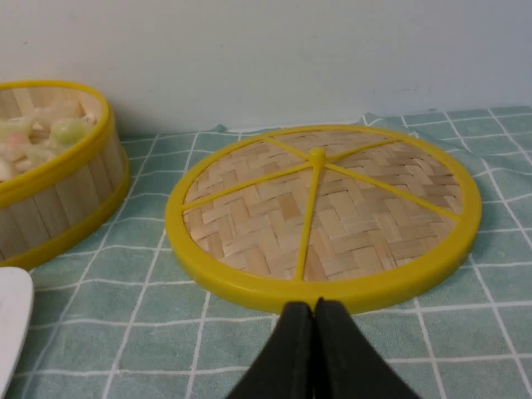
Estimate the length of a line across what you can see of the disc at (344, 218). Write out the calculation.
Real size: about 24.0 cm
Endpoints: (165, 216), (480, 220)
Apparent size = sqrt((480 - 165)^2 + (220 - 216)^2) = 315 px
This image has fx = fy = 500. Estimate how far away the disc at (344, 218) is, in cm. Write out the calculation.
Distance = focal length * real size / apparent size = 500 * 24.0 / 315 = 38.1 cm
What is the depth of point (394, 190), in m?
0.383
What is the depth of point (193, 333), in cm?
32.0
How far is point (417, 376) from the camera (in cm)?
27.8
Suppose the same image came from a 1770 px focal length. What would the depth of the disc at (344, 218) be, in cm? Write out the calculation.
Distance = focal length * real size / apparent size = 1770 * 24.0 / 315 = 134.9 cm
